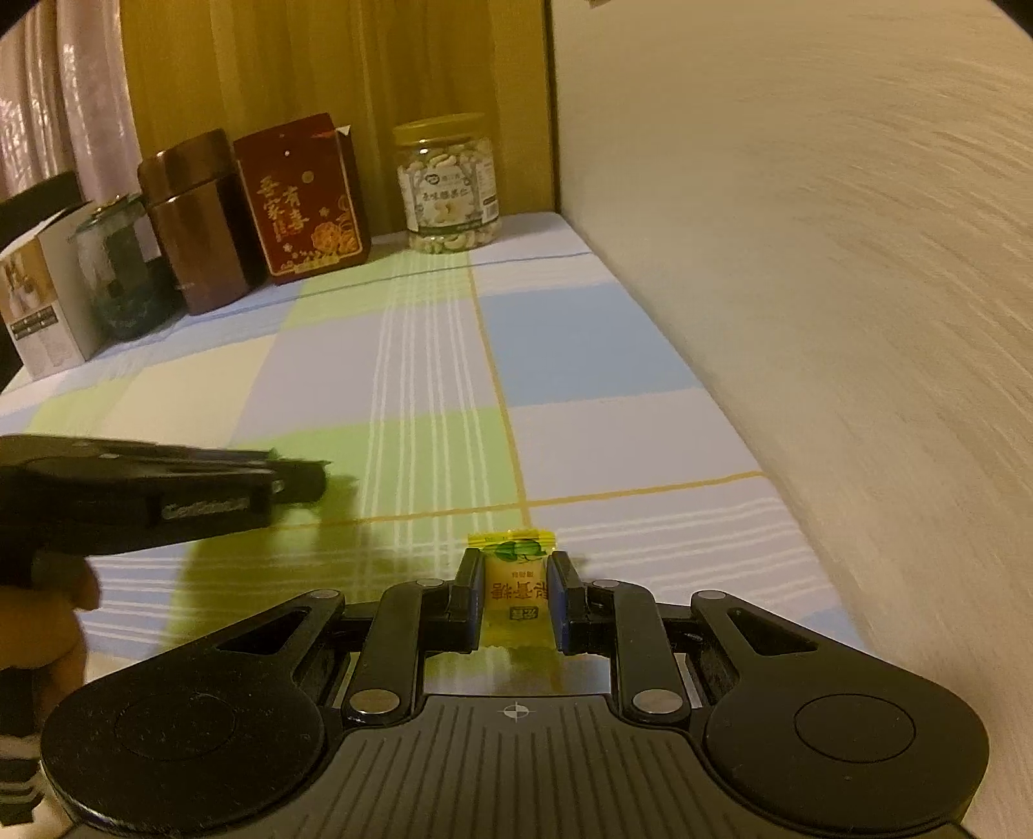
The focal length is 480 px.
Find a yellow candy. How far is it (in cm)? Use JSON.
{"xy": [513, 585], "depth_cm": 13.5}
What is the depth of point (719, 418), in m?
0.24
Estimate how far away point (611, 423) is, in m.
0.25
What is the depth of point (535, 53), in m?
0.41
